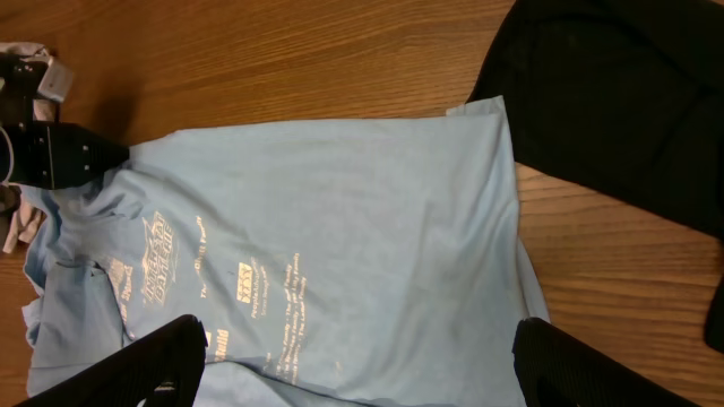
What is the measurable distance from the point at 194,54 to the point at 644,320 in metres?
0.504

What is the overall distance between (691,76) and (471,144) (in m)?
0.146

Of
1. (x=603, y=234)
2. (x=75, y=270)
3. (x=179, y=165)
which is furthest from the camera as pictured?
(x=75, y=270)

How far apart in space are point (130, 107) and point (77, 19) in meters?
0.177

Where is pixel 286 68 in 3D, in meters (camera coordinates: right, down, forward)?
(-0.074, -0.139, 0.380)

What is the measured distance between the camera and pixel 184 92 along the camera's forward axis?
0.430m

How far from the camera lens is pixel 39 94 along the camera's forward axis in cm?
36.2

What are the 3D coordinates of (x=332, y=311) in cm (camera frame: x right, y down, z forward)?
(-2.5, 10.5, 35.1)

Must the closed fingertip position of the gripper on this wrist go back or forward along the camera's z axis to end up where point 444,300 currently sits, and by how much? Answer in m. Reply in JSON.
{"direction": "forward", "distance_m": 0.219}

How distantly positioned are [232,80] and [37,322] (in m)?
0.420

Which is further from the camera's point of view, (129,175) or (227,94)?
(129,175)

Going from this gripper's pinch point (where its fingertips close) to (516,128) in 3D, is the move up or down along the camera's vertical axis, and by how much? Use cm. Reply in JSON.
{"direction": "up", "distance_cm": 9.3}

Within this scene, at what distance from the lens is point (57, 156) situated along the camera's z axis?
0.355 meters

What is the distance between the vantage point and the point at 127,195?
1.503 ft

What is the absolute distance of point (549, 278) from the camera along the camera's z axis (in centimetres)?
28.5

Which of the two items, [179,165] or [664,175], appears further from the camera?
[179,165]

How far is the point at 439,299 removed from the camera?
31.5cm

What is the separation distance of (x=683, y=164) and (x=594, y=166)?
0.051 meters

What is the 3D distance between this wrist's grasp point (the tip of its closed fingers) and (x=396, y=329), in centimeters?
24.9

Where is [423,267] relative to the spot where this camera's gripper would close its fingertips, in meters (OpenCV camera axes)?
(0.057, 0.022, 0.227)

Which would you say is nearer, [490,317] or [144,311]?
[490,317]

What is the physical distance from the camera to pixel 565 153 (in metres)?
0.276

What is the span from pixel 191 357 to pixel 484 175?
268 millimetres

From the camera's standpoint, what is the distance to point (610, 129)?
261 mm

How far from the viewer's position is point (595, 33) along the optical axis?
0.258 m

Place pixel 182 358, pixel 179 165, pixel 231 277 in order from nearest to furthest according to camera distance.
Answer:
pixel 182 358
pixel 231 277
pixel 179 165

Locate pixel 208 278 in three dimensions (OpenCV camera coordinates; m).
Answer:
(-0.166, 0.085, 0.406)
